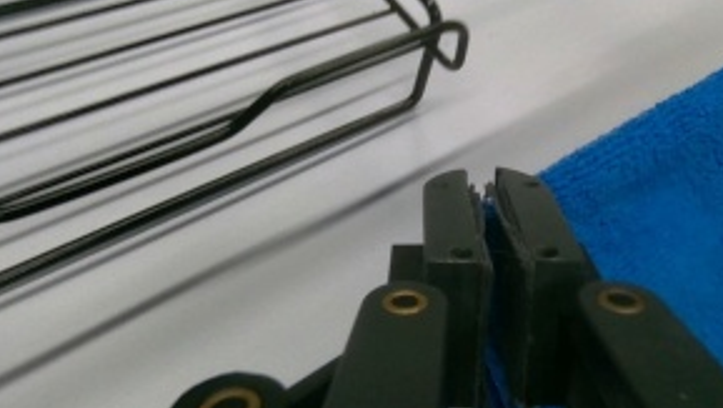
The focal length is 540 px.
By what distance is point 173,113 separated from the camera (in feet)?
0.636

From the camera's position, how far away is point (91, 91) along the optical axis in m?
0.196

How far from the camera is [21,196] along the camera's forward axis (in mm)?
173

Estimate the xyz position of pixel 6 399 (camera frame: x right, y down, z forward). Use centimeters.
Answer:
(-8.5, 4.7, 14.4)

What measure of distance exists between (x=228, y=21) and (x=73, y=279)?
11.4cm

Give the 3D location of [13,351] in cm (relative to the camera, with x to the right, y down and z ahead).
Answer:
(-8.8, 3.7, 15.0)

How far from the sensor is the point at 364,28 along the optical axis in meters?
0.225

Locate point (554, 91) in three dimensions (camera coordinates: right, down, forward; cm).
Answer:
(8.0, -4.6, 21.5)

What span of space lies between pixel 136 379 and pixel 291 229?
5.8cm

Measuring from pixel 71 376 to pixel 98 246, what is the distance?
0.037 meters

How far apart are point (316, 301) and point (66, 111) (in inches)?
4.23

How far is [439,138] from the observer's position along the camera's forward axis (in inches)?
7.75

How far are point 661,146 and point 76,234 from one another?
165 mm

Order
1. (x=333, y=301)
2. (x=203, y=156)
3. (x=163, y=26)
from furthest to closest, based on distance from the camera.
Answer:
(x=163, y=26) → (x=203, y=156) → (x=333, y=301)

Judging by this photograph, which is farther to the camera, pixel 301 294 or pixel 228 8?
pixel 228 8

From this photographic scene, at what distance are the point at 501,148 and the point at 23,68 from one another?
0.170 m

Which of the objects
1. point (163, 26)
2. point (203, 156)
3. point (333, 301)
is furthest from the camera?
point (163, 26)

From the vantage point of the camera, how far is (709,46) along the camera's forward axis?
0.239m

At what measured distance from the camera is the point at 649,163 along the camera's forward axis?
0.130 metres

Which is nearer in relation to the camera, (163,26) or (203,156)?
(203,156)

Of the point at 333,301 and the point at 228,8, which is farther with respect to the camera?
the point at 228,8

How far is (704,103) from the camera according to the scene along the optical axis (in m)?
0.137

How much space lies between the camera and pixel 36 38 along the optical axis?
0.680 feet
